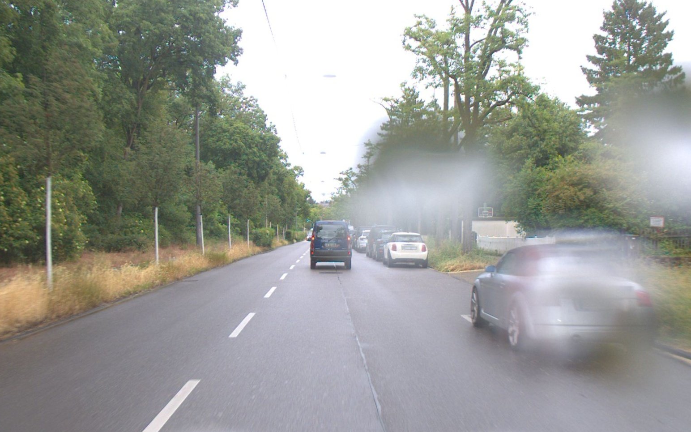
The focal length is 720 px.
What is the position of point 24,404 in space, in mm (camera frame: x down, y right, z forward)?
(1611, -2874, 6450)

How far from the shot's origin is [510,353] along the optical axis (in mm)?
8982

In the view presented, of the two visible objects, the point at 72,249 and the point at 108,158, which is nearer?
the point at 72,249

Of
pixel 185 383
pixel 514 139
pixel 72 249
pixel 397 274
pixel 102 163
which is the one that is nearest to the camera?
pixel 185 383

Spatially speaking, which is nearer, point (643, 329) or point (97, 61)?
point (643, 329)

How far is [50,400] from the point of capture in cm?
658

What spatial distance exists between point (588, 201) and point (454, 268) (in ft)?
18.3

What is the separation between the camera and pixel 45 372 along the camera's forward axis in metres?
7.99

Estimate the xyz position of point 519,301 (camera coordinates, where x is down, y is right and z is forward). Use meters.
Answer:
(1.06, 2.25, 9.36)

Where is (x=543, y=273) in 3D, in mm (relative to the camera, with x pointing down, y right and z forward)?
(729, 2640, 9624)

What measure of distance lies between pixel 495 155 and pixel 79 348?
53.4 metres

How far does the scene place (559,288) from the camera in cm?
894

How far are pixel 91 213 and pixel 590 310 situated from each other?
29.0 m

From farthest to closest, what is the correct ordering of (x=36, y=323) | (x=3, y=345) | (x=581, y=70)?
(x=581, y=70), (x=36, y=323), (x=3, y=345)

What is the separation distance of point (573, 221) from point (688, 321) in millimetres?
17371

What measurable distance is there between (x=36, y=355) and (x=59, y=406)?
3204 millimetres

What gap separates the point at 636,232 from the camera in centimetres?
2617

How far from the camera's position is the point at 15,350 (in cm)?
970

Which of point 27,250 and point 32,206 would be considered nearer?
point 32,206

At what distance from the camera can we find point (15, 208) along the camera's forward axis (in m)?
25.4

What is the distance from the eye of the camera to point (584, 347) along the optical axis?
8830 millimetres

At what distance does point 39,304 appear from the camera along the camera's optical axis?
11997 millimetres

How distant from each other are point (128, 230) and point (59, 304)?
1272 inches
